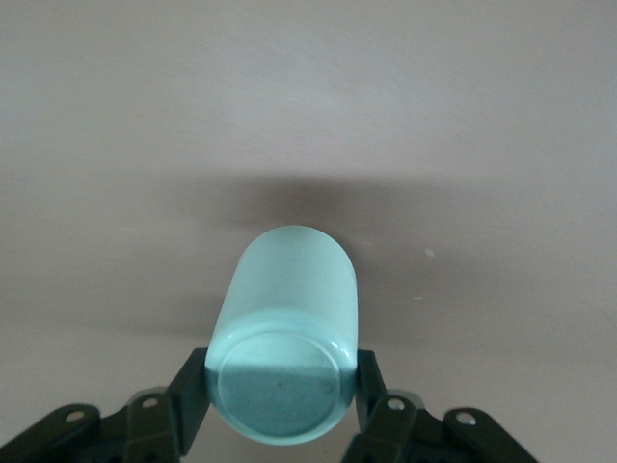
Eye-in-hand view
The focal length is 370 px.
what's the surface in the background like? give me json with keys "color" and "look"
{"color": "light grey", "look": "plain and mostly smooth"}

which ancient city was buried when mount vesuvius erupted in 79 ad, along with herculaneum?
pompeii

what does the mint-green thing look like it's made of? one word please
plastic

What's the z-distance of the cup at 286,317 from the camera (mm)?
Around 129 millimetres.

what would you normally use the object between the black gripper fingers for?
it's normally used for drinking from.

Distance of the point at 173,395 from the lens (mm)?
Around 120 millimetres.

